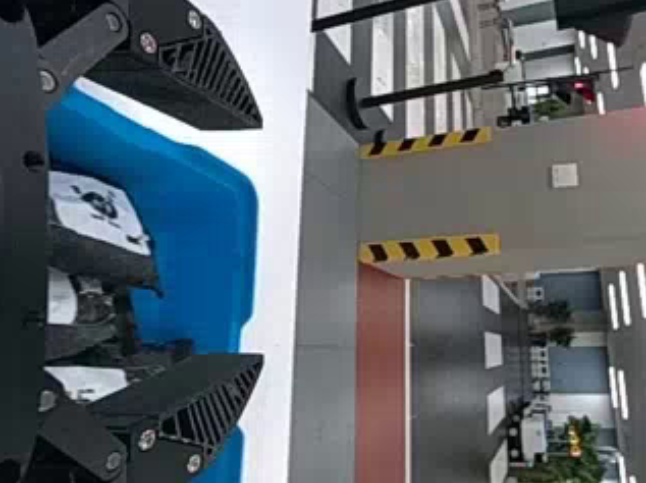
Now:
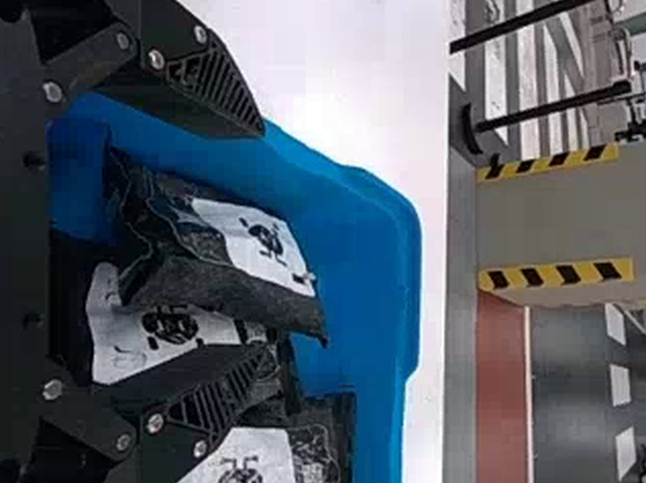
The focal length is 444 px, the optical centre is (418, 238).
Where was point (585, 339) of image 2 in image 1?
[462, 309]
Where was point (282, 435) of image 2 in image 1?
[118, 373]
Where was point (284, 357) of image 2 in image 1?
[121, 308]
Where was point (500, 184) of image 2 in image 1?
[381, 161]
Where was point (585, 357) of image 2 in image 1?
[461, 326]
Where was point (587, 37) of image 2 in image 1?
[475, 22]
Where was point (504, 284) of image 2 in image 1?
[383, 257]
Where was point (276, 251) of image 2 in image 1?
[109, 215]
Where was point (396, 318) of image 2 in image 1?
[233, 277]
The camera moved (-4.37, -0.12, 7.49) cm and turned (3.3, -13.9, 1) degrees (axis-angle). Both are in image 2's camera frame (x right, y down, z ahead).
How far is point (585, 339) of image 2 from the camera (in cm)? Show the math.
In image 1: (462, 309)
Lens distortion: small
Without the rotation = (462, 309) rotated by (-3.3, 13.9, -1) degrees = (579, 339)
Disparity in x = 579 - 585 = -6 px, too small to triangulate
Depth ≈ 489.4 cm
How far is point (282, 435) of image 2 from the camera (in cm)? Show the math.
In image 1: (118, 373)
Lens distortion: small
Without the rotation = (118, 373) rotated by (-3.3, 13.9, -1) degrees = (254, 388)
Disparity in y = 388 - 435 = -47 px
Pixels from centre = 388 - 238 = 150 px
Depth = (focal length * move down - pixels from centre * move ahead) / disparity = (444 * (-0.12) - 150 * 7.49) / (-47) = (-53.28 - 1123.5) / (-47) = -1176.78 / (-47) = 25.0 cm
